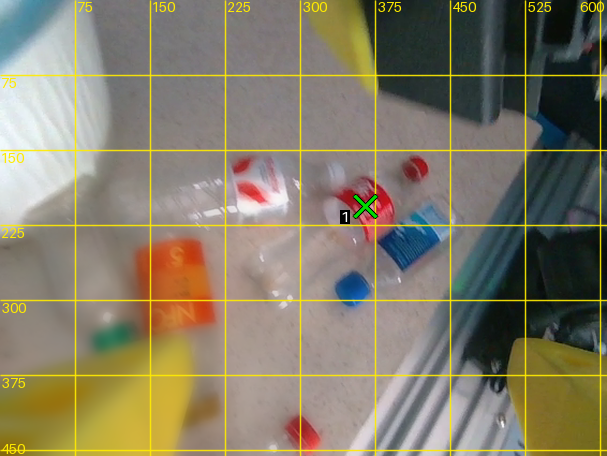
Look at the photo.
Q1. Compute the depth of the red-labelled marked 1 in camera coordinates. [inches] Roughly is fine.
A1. I'd estimate 17 inches.

